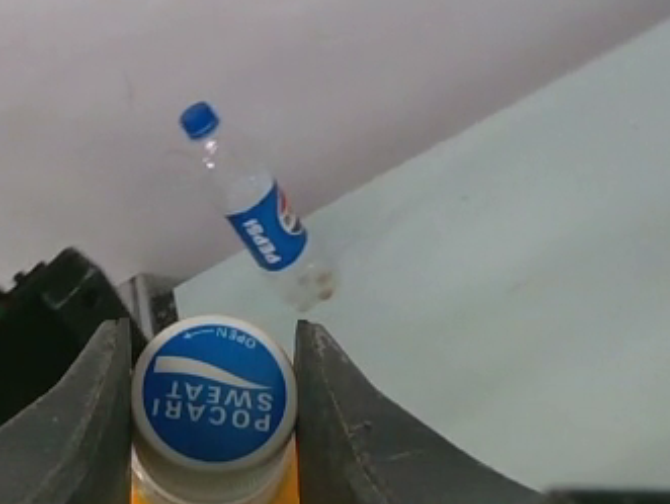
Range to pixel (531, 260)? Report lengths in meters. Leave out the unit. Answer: 0.729
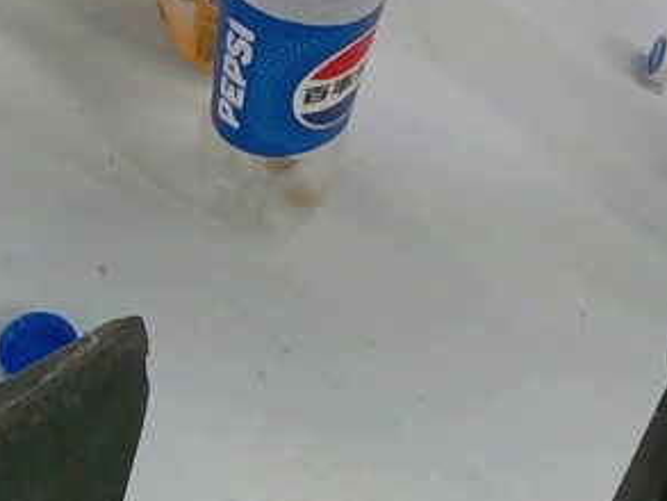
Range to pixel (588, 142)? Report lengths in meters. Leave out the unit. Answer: 0.504
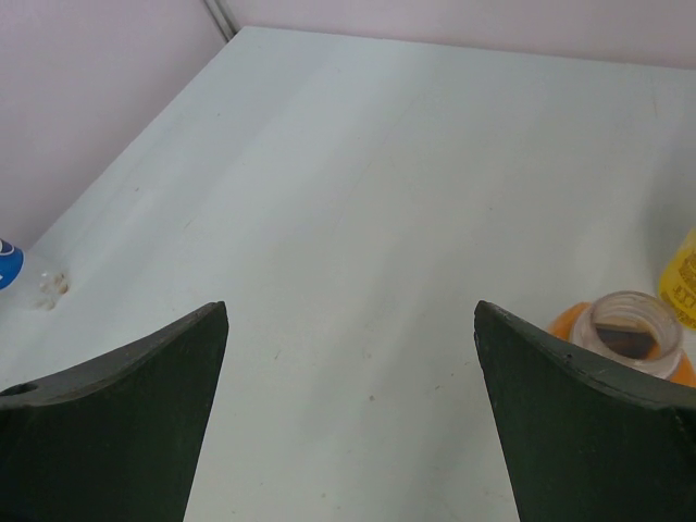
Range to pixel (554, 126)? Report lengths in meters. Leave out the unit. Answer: 0.455
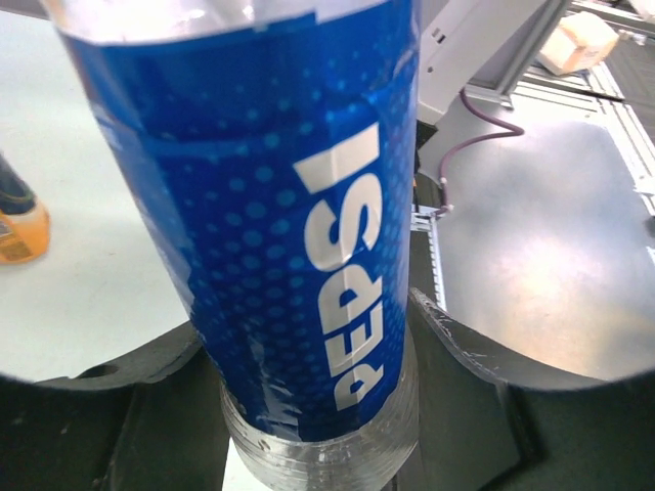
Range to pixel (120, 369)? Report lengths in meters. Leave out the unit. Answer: 0.079
